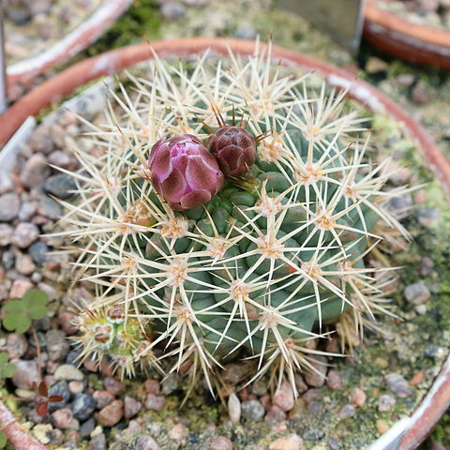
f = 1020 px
How wide does the hand have to open to take the gray stone at [35, 171]?
-> 0.8 centimeters.
Tell me if the pink flower bud at [184, 172] would slide into a 3 centimeters opening without touching the sides.
Options: No | Yes
-> Yes
What's the actual width across the dark red flower bud at [232, 150]?
Options: 4.8 centimeters | 9.4 centimeters | 2.4 centimeters | 1.2 centimeters
-> 1.2 centimeters
In the real world, how long is the gray stone at [35, 171]?
Options: 2.1 centimeters | 1.1 centimeters
-> 1.1 centimeters
